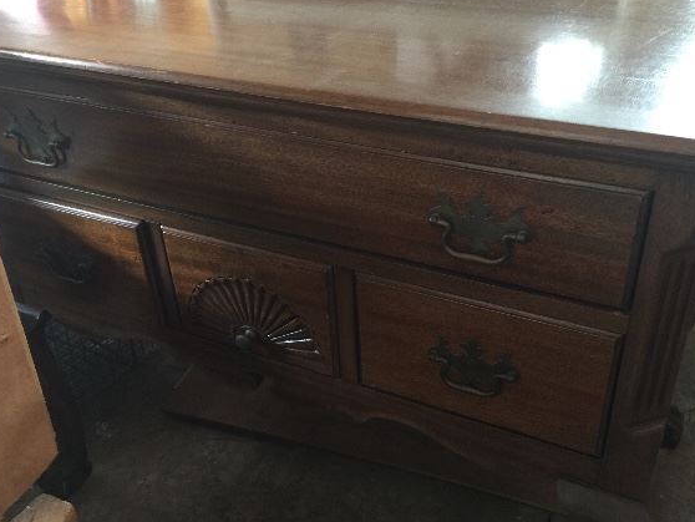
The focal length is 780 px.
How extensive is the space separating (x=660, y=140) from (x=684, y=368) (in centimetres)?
92

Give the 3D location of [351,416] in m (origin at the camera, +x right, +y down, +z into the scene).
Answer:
(0.01, 0.19, 0.95)

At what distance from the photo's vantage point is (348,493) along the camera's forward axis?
120 centimetres

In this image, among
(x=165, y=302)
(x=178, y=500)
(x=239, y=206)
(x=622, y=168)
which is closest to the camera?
(x=622, y=168)

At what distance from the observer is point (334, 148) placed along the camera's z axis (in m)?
0.75

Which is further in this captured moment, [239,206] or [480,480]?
[480,480]

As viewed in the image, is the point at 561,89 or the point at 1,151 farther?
the point at 1,151

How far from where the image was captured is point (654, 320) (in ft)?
2.28

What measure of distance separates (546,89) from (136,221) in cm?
51

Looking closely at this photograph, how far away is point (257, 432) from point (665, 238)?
0.83 m

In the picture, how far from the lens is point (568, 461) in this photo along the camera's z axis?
819mm

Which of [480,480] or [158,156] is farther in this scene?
[480,480]

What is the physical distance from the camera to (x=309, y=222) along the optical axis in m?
0.81

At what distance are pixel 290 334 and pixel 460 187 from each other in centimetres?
32

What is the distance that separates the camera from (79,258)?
3.37ft

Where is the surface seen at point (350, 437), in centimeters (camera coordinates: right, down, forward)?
(0, 29, 125)

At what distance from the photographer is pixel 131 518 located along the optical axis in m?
1.18

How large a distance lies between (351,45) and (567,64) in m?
0.22

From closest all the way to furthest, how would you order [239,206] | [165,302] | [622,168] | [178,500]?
[622,168] → [239,206] → [165,302] → [178,500]

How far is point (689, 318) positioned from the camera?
688 mm

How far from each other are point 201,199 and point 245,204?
62mm

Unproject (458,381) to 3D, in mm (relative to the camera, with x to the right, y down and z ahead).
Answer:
(120, 130, 837)

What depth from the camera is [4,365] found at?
337mm
